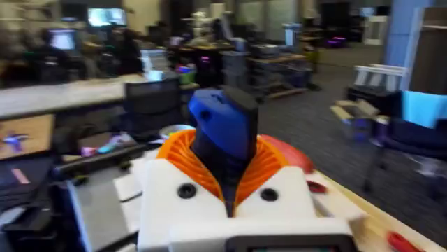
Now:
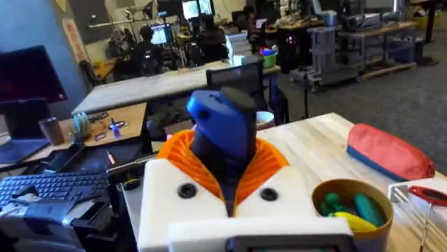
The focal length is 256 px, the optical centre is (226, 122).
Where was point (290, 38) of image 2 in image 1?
[204, 58]
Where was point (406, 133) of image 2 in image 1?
[299, 145]
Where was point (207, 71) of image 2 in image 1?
[125, 83]
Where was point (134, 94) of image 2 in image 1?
[36, 104]
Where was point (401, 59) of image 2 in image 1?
[296, 84]
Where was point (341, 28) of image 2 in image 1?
[249, 54]
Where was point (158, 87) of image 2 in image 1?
[66, 97]
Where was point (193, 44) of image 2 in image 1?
[107, 54]
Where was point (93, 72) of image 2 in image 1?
out of view
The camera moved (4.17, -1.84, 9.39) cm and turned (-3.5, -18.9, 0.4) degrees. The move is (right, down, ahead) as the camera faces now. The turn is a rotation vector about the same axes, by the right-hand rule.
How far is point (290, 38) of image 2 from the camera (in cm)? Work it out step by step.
Same point in image 1: (204, 58)
Lens distortion: small
With the camera's turn undone = (204, 58) rotated by (3.5, 18.9, -0.4) degrees = (290, 39)
Shift in y = 39 - 38 = 1 px, too small to triangulate
Depth ≈ 465.3 cm
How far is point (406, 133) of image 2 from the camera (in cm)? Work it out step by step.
Same point in image 1: (299, 145)
Lens distortion: small
With the camera's turn undone = (299, 145) rotated by (3.5, 18.9, -0.4) degrees = (404, 131)
Shift in x = 404 - 406 = -2 px, too small to triangulate
Depth ≈ 254.5 cm
